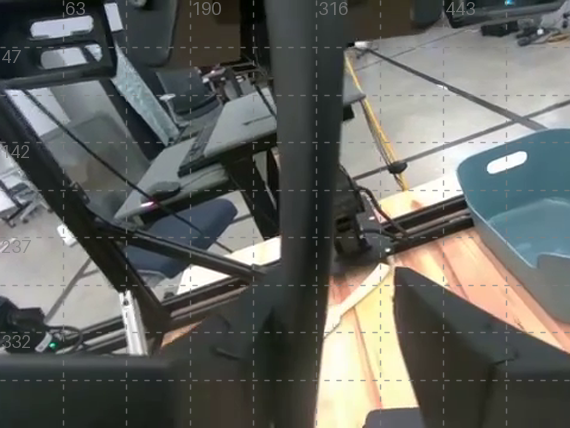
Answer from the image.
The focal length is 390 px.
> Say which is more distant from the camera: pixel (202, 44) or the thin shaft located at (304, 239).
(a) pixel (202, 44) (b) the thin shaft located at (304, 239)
a
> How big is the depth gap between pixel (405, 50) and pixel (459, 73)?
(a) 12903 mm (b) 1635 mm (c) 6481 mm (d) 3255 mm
b
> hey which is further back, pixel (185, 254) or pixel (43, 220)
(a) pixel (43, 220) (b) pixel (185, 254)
a
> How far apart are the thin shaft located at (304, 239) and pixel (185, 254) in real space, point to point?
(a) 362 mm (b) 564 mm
b
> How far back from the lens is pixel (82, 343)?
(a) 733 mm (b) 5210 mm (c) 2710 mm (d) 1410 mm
a
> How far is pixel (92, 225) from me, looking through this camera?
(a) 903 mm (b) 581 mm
b
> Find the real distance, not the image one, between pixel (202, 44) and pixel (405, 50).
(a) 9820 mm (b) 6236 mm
b
